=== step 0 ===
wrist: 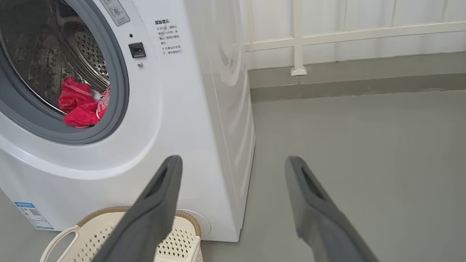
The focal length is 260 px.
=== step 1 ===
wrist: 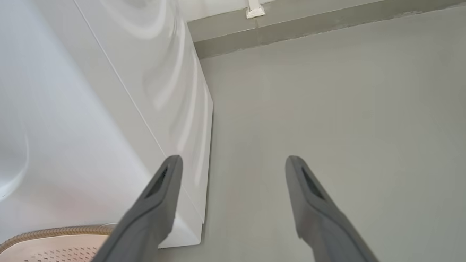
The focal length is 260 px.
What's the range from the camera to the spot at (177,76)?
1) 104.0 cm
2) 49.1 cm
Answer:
2)
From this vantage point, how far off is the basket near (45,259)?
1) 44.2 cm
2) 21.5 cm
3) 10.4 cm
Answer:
1)
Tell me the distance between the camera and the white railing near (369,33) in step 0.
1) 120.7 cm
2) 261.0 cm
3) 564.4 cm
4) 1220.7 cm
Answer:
1)
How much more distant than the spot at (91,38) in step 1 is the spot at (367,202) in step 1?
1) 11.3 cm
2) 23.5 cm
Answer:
2)
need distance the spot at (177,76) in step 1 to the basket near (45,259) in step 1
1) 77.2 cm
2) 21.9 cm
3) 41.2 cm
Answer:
3)
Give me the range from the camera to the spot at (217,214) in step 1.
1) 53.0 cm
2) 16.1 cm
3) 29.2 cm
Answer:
1)
